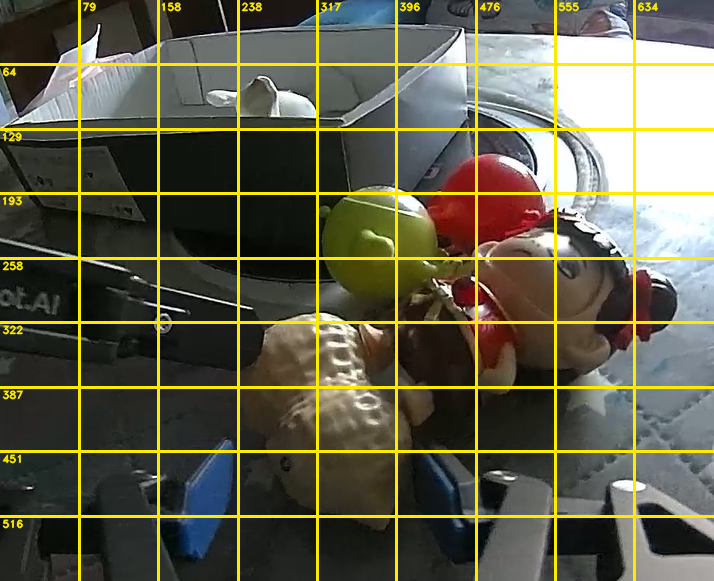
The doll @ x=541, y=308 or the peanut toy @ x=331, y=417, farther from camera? The doll.
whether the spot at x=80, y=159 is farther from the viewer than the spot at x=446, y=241 Yes.
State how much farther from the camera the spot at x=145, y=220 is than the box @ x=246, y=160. 6.6 centimetres.
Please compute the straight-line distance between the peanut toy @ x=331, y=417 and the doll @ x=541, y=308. 7.5 centimetres.
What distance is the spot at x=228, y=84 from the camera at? 46.9 centimetres.
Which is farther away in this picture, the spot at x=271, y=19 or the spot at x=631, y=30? The spot at x=271, y=19.
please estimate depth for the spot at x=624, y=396 18.5 centimetres.
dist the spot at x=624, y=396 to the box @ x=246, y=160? 19.2 centimetres.
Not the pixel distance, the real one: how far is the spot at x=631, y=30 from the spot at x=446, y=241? 168.0 centimetres.
